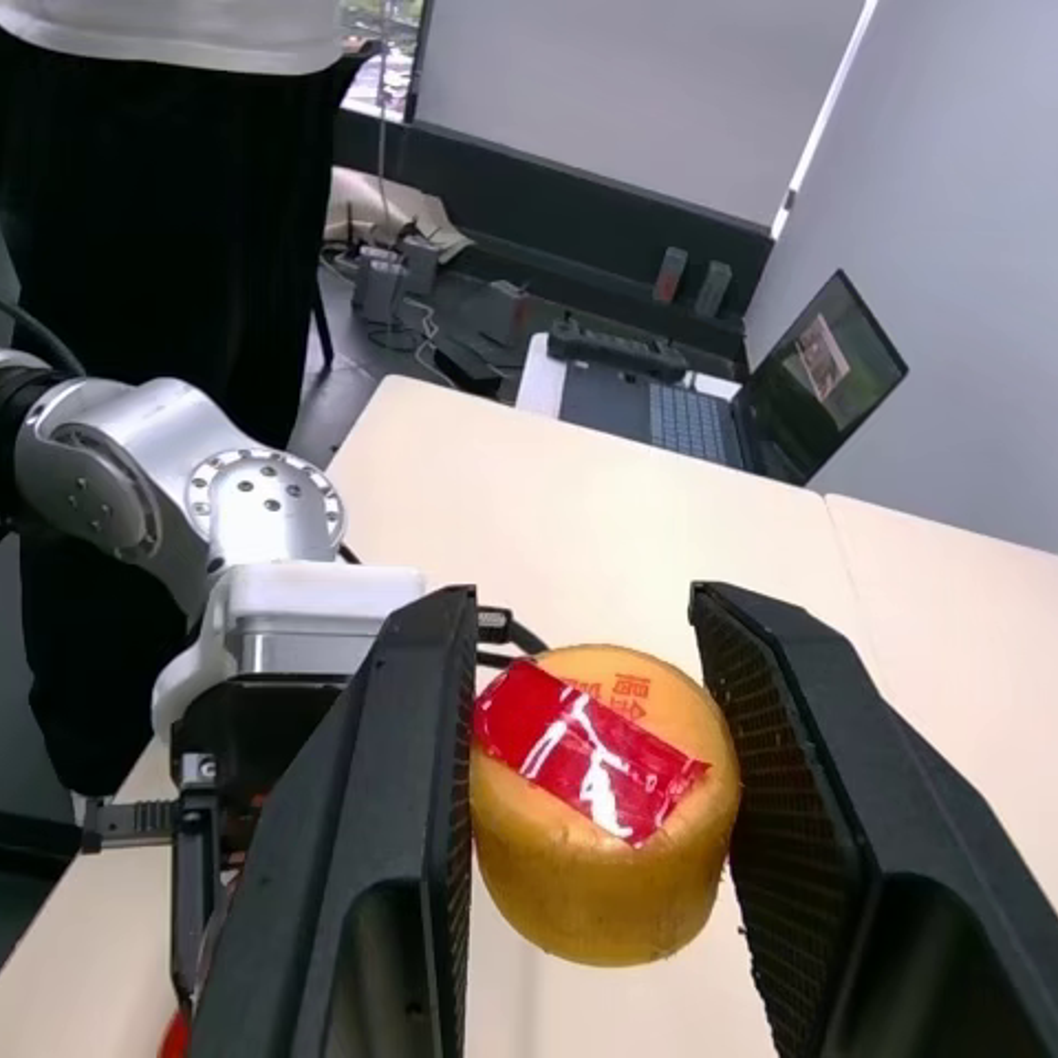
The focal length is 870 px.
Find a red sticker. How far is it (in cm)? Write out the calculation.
Position in the image: (580, 750)
Edges: (482, 694), (672, 806)
Size in the image = √((672 − 482)² + (806 − 694)²) = 221 px
Real size ≈ 2.1 cm
Distance from the camera = focal length × real size ÷ size in the image = 870 × 2.1 ÷ 221 = 8.3 cm
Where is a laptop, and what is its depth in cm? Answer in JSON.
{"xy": [829, 373], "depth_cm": 98.6}
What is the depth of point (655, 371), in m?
1.095
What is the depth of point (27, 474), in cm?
30.2
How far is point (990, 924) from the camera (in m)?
0.057
